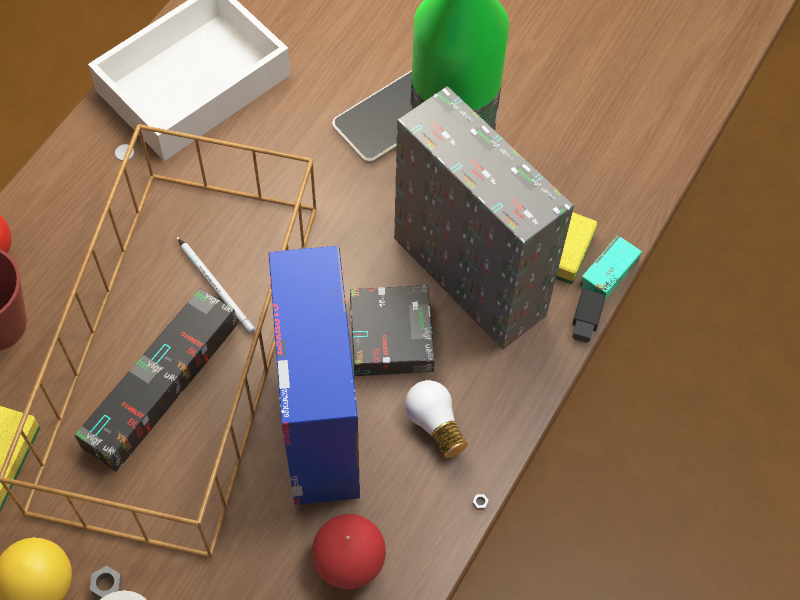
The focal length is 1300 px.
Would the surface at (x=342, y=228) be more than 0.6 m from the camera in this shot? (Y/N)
Y

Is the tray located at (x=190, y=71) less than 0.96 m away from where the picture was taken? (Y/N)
N

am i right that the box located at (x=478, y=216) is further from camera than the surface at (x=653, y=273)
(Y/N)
N

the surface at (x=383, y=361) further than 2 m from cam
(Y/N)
N

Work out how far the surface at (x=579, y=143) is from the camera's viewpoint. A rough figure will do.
~1.4 m

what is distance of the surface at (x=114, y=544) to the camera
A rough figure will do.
~1.2 m

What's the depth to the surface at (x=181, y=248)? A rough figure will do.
~1.3 m

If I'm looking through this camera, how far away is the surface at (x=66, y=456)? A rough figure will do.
~1.2 m

